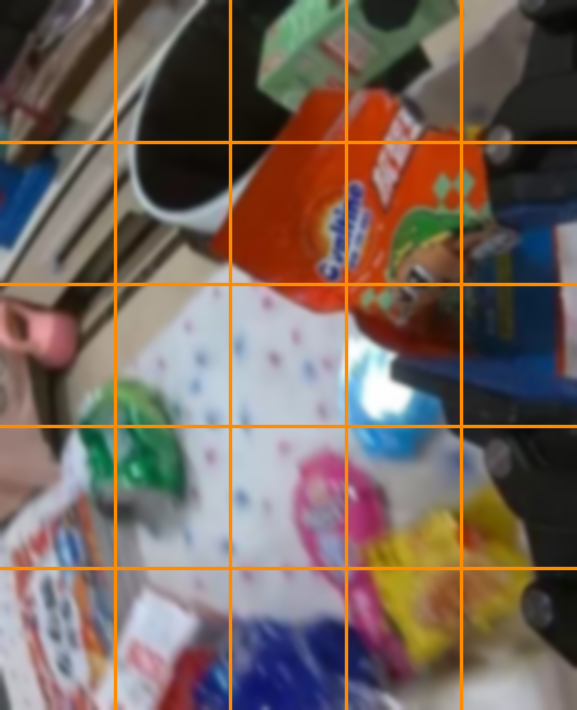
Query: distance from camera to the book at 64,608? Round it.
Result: Approximately 32 centimetres
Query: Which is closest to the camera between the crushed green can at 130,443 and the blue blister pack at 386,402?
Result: The blue blister pack
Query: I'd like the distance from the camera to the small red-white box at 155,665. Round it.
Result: Approximately 23 centimetres
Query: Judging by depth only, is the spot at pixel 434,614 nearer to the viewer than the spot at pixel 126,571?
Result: Yes
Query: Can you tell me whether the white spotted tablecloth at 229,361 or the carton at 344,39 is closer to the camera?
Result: The carton
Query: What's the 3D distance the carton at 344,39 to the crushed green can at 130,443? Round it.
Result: Approximately 24 centimetres
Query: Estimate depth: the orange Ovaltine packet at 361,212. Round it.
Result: Approximately 11 centimetres
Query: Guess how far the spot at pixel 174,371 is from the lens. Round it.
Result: Approximately 32 centimetres
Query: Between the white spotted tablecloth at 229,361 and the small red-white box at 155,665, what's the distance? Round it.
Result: Approximately 18 centimetres
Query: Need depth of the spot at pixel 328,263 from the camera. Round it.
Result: Approximately 11 centimetres
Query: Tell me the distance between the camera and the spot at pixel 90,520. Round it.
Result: Approximately 31 centimetres
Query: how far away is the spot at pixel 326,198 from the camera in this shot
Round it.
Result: Approximately 11 centimetres
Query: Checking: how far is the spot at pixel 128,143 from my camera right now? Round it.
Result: Approximately 99 centimetres
